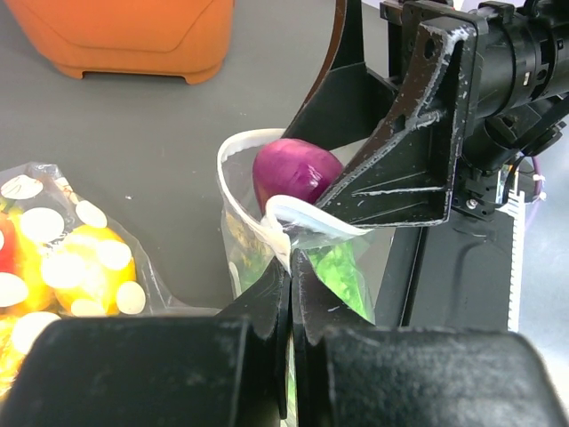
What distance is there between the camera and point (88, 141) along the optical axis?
1.332 feet

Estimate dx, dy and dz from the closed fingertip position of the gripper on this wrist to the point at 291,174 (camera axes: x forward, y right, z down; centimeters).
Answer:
(5.1, 0.0, -4.2)

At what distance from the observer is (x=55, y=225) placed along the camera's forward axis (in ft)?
0.922

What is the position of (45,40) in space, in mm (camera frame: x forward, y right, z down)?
(380, -269, -192)

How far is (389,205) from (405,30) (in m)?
0.091

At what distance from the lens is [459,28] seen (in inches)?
5.14

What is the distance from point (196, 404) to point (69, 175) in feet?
1.414

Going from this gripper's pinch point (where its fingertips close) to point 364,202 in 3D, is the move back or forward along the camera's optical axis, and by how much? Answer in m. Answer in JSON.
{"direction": "forward", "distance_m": 0.037}

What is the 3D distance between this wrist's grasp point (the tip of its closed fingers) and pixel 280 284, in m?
0.042

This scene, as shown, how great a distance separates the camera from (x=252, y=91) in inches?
19.01

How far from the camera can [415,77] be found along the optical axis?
0.488 feet

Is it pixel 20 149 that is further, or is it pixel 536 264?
pixel 536 264

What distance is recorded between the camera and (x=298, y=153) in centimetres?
20.3

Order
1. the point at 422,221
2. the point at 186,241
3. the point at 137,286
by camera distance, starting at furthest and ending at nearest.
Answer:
1. the point at 186,241
2. the point at 137,286
3. the point at 422,221

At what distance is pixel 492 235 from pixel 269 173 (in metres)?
0.367

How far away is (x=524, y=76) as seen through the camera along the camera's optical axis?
0.611ft

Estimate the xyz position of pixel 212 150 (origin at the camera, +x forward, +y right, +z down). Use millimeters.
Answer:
(431, -95, -78)

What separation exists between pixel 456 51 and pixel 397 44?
0.093m

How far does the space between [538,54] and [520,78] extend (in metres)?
0.014

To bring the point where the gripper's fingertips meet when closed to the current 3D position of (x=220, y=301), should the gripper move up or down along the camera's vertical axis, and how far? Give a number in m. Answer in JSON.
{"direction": "down", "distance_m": 0.070}

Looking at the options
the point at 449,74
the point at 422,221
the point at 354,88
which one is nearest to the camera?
the point at 449,74

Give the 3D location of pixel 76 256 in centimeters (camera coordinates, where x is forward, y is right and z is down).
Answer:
(28.0, -17.4, 3.5)

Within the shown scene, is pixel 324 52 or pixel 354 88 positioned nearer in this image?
pixel 354 88

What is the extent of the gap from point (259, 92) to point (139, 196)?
217mm

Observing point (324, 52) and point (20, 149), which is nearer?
point (20, 149)

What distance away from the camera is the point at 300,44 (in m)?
0.540

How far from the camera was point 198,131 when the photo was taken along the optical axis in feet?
1.443
